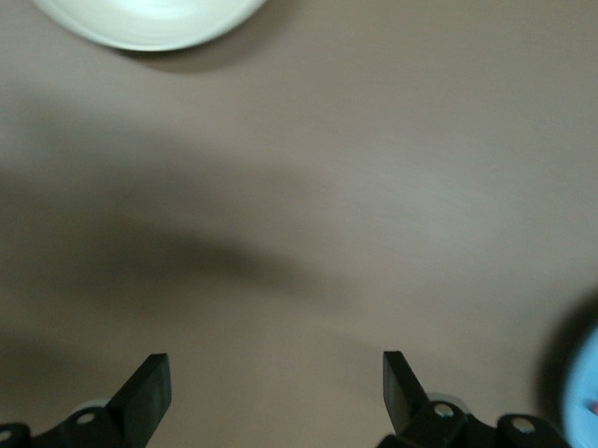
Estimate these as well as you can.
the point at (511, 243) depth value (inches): 10.8
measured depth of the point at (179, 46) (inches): 9.4
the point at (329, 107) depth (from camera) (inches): 10.5
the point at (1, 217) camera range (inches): 10.9
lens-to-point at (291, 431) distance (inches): 11.6
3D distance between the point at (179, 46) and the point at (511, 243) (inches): 11.0
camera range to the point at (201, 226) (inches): 10.9
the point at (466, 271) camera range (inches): 10.9
